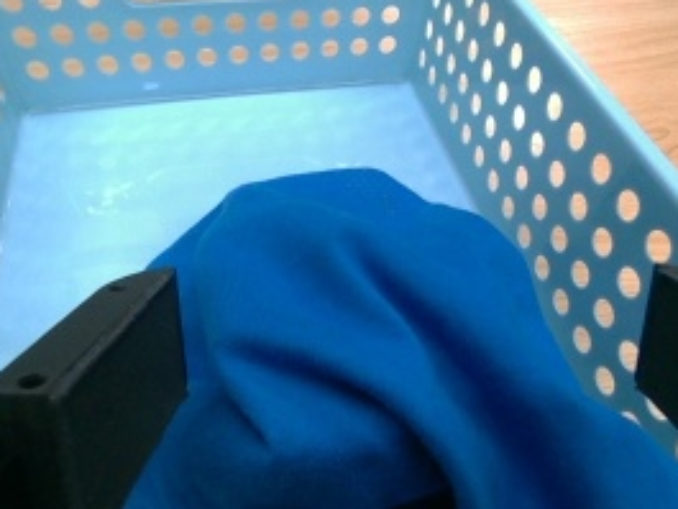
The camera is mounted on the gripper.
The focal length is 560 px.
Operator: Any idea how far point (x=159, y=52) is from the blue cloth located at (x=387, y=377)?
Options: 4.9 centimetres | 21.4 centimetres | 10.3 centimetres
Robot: 21.4 centimetres
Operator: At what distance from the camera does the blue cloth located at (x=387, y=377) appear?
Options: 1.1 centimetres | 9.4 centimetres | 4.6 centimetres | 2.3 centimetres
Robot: 9.4 centimetres
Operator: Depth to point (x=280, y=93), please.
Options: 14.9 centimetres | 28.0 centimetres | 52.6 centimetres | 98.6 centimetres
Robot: 28.0 centimetres
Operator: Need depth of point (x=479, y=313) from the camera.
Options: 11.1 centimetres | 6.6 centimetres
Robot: 11.1 centimetres
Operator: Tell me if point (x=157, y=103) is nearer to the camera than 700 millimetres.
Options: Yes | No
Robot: Yes
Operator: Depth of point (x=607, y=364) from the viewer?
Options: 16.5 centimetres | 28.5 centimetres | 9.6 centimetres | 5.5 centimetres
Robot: 16.5 centimetres
